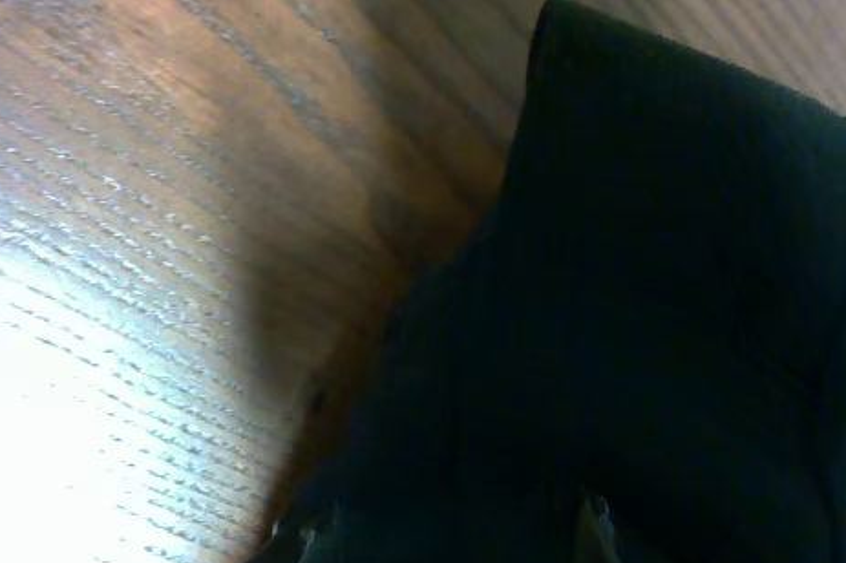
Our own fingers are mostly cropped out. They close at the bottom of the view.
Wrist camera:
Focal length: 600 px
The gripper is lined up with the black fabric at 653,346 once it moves 40 mm right and 15 mm up.
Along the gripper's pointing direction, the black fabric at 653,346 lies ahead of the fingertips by 40 mm.
